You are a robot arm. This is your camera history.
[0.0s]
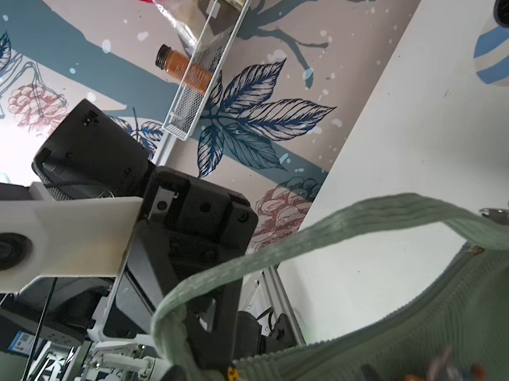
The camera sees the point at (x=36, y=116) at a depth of 68.5 cm.
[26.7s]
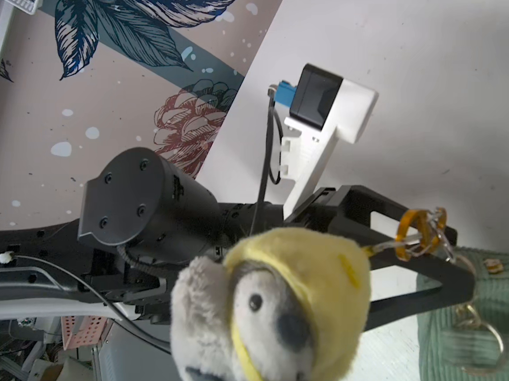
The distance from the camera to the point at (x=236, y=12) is 62.1 cm.
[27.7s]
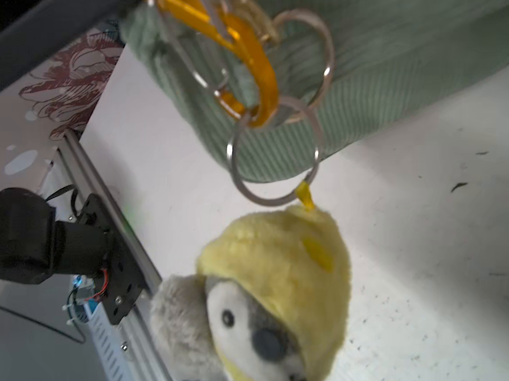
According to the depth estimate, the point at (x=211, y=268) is 8.7 cm from the camera.
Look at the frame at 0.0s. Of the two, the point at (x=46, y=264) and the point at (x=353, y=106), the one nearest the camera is the point at (x=46, y=264).
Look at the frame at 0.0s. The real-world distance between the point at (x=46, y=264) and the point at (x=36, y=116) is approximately 66.6 cm.
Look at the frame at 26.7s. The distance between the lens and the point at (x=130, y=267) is 24.3 cm.
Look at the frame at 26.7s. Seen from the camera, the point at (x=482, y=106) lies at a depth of 28.8 cm.
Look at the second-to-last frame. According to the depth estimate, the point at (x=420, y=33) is 35.8 cm from the camera.
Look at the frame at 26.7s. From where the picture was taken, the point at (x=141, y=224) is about 16.6 cm away.
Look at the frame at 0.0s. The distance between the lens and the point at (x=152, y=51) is 67.7 cm.
